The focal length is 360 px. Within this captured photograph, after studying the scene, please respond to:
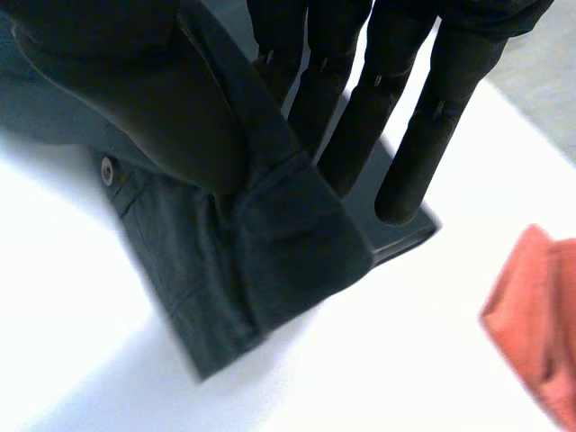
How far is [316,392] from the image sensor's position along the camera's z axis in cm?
22.7

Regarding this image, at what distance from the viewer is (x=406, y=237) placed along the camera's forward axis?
0.324m

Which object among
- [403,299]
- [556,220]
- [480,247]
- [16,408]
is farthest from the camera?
[556,220]

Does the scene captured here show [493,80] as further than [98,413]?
Yes

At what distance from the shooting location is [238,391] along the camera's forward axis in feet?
0.692

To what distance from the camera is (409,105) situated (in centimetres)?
46.4

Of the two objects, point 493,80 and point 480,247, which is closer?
point 480,247

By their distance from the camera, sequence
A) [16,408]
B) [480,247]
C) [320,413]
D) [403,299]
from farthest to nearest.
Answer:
1. [480,247]
2. [403,299]
3. [320,413]
4. [16,408]

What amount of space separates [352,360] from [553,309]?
22.3 centimetres

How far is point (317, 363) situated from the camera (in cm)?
23.7

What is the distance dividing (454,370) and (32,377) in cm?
28.1

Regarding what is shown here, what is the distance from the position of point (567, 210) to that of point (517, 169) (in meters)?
0.086

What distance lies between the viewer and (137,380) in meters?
0.195

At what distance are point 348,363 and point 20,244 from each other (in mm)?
221

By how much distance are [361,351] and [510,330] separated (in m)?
0.148

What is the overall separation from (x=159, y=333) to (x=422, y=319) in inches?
7.97

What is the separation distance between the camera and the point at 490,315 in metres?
0.306

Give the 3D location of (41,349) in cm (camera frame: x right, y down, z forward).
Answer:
(-12.9, 7.2, 18.6)

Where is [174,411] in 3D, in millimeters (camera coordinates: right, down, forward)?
(-61, 110, 194)

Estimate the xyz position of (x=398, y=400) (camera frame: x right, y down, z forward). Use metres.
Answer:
(0.079, 0.131, 0.246)

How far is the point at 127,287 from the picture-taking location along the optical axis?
0.215m

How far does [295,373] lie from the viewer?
228 millimetres

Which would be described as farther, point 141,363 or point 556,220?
point 556,220
